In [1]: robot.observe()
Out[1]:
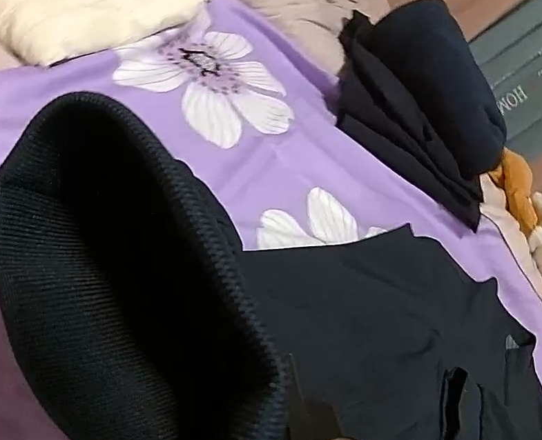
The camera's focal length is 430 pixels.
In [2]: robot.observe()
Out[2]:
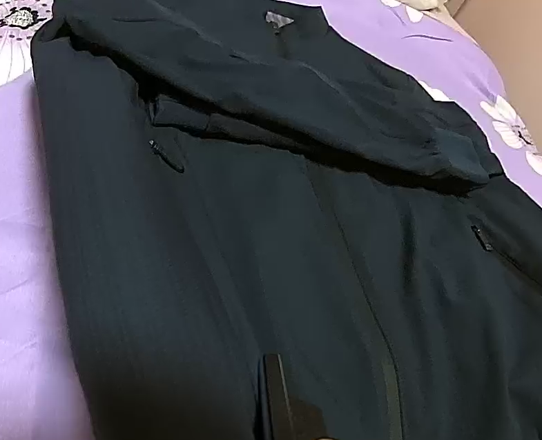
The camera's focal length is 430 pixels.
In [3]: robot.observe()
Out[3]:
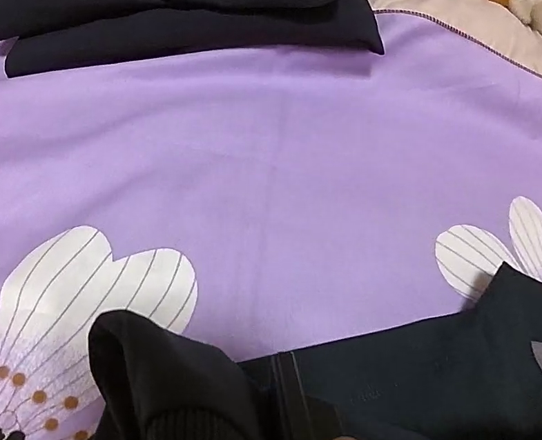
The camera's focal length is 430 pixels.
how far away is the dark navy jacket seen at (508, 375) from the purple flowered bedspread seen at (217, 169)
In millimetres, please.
roughly 190 mm

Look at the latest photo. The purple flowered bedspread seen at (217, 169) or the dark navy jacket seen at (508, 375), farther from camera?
the purple flowered bedspread

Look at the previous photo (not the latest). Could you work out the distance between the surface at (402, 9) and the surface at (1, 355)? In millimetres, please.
roughly 933 mm

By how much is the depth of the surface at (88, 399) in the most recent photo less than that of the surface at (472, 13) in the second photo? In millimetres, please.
1280 mm

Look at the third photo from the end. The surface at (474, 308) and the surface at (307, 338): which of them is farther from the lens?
the surface at (474, 308)

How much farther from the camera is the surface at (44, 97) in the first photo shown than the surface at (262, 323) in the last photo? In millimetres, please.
75 mm

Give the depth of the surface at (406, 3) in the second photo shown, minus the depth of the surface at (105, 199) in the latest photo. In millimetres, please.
652 mm

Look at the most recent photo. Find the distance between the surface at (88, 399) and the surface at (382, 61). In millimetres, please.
roughly 305 mm

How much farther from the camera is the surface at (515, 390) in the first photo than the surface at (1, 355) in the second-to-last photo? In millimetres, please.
362 mm

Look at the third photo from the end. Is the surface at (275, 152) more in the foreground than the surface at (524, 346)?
yes

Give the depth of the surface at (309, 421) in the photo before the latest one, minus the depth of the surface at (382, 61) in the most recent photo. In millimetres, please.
-225 mm

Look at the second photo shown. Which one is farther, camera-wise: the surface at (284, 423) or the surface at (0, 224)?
the surface at (0, 224)

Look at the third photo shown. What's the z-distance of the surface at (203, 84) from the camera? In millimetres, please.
roughly 277 mm

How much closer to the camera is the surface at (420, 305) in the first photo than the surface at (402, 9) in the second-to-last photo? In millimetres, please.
375 mm

